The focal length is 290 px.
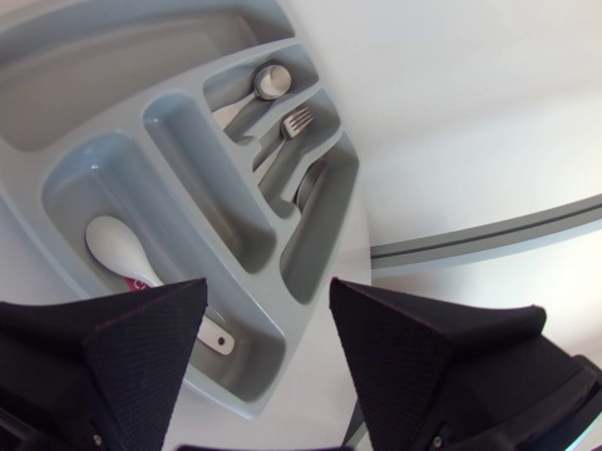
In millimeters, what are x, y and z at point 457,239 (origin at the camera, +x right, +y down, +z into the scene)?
(306, 31, 499)

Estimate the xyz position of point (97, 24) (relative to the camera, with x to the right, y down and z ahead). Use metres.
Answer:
(-0.146, -0.148, 0.129)

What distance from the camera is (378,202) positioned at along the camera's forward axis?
765 millimetres

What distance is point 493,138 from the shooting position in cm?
55.0

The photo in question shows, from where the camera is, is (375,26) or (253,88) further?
(375,26)

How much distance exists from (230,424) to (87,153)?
215mm

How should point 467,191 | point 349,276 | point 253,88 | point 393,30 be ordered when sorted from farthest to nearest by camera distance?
point 467,191 → point 393,30 → point 349,276 → point 253,88

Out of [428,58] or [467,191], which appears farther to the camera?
[467,191]

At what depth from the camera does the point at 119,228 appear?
0.134 m

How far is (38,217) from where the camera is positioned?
0.259 feet

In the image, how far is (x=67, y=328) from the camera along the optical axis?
1.48 inches

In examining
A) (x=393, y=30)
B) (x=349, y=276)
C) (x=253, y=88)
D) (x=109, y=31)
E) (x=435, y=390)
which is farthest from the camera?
(x=393, y=30)

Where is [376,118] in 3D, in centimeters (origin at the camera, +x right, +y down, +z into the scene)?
(18.3, -24.8, 62.2)

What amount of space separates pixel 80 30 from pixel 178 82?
0.096 meters

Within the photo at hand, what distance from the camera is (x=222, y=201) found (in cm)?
19.4

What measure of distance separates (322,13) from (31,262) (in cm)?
65.4

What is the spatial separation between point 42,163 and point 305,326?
0.211 m

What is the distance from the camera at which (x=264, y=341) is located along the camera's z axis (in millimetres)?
207

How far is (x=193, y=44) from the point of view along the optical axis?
0.715ft

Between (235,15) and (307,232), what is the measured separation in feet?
0.942

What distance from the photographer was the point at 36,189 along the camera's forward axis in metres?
0.078

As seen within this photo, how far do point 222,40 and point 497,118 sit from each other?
2.000 ft

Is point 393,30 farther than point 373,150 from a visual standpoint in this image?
No
